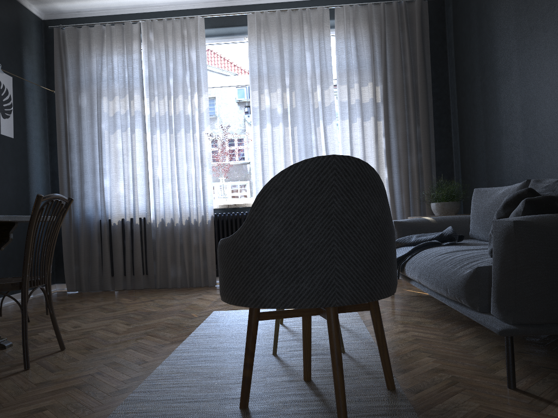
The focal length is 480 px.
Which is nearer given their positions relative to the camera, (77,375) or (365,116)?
(77,375)

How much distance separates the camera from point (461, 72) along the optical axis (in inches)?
182

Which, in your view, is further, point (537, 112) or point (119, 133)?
point (119, 133)

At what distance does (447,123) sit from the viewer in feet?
16.4

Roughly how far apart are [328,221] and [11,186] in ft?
13.4

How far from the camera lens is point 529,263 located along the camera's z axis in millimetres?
1609

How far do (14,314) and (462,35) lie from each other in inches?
181

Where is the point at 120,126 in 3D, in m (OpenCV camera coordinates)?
(-1.65, -0.94, 5.05)

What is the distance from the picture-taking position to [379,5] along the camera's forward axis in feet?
16.0

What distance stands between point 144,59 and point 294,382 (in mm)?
4146

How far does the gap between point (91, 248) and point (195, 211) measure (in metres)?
1.15

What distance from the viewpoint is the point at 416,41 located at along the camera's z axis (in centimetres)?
486

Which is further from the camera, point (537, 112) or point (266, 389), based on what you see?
point (537, 112)

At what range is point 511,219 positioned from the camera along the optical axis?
1.66m

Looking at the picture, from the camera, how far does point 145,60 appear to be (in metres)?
5.00

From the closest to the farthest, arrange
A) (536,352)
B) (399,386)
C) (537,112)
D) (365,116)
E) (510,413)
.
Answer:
1. (510,413)
2. (399,386)
3. (536,352)
4. (537,112)
5. (365,116)

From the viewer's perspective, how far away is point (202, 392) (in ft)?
5.89

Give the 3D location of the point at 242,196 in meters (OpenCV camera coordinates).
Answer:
(-0.41, -0.22, 5.33)

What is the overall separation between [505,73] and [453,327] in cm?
213

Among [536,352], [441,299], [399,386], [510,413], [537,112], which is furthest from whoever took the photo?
[537,112]

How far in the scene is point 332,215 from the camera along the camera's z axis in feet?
4.73

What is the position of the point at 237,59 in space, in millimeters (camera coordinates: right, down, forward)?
(-461, -1746, 5344)

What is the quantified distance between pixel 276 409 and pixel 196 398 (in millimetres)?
320
